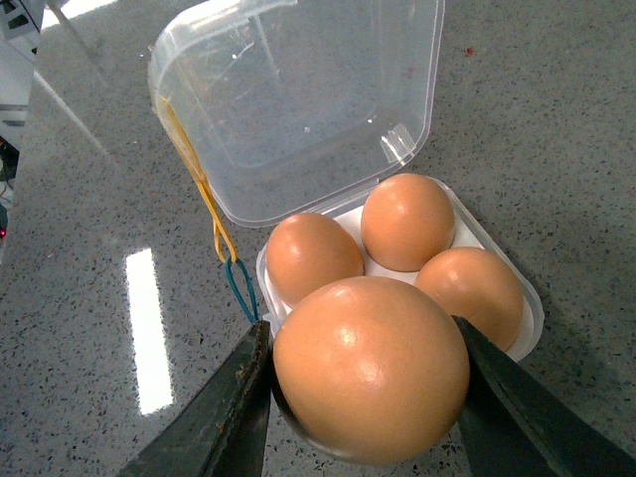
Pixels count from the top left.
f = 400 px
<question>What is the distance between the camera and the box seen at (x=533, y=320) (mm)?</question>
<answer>143 mm</answer>
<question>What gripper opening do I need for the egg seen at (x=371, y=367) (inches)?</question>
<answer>1.5 in</answer>
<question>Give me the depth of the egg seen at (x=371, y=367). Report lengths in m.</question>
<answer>0.075 m</answer>
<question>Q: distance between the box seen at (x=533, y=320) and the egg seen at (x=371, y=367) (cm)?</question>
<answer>9.7 cm</answer>
